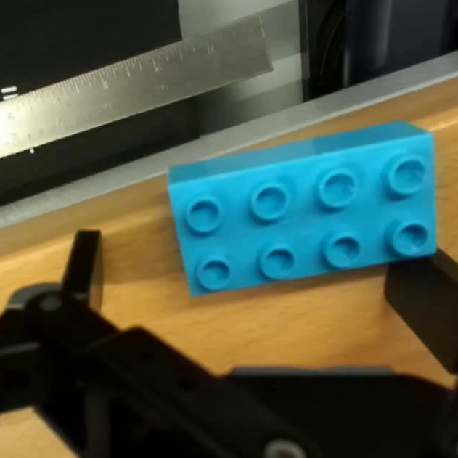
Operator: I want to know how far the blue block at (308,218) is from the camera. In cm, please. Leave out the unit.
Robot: 13.4
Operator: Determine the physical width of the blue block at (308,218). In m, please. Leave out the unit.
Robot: 0.035
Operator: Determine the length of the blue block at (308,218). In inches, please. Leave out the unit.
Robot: 2.5
